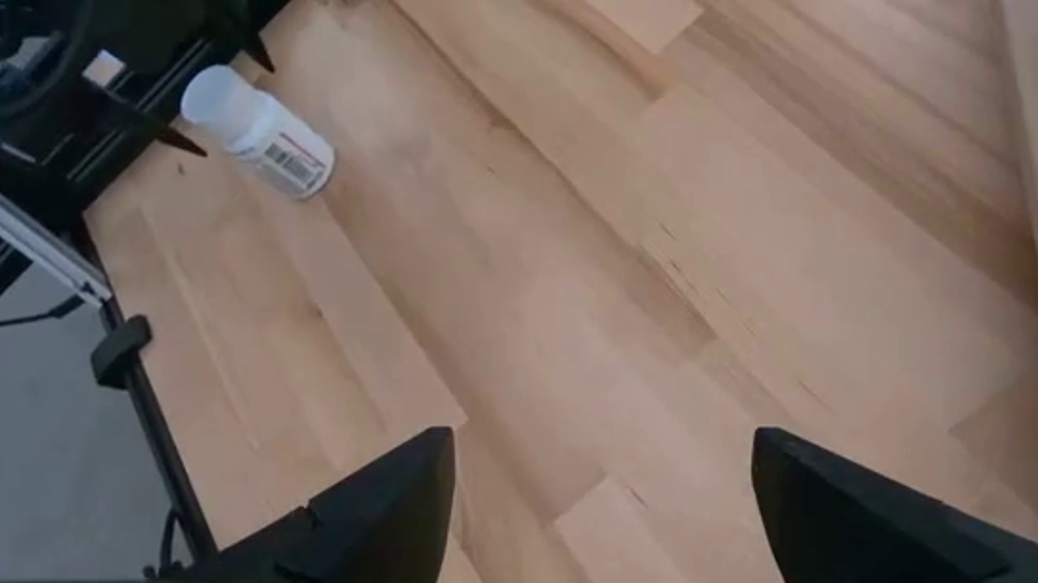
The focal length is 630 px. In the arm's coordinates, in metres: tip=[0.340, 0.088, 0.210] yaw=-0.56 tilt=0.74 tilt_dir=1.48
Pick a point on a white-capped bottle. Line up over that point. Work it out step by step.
White-capped bottle: pixel (232, 109)
Spot straight below the gripper: (746, 501)
Gap right in the picture ≈ -0.276 m
Gap up in the picture ≈ 0.235 m
Picture right, in the arm's axes = (cos(yaw), sin(yaw)) = (cos(-0.56), sin(-0.56)) = (0.847, -0.531)
Picture up, in the arm's axes = (-sin(yaw), cos(yaw)) = (0.531, 0.847)
Move = gap right × picture right + gap up × picture up = -0.276 × (0.847, -0.531) + 0.235 × (0.531, 0.847) = (-0.109, 0.346) m
New position = tip + move = (0.340, 0.088) + (-0.109, 0.346) = (0.231, 0.434) m
Length of the move = √((-0.109)² + 0.346²) = 0.363 m
Lined up to begin with (within 0.02 m)? 0.363 ≥ 0.02, so no
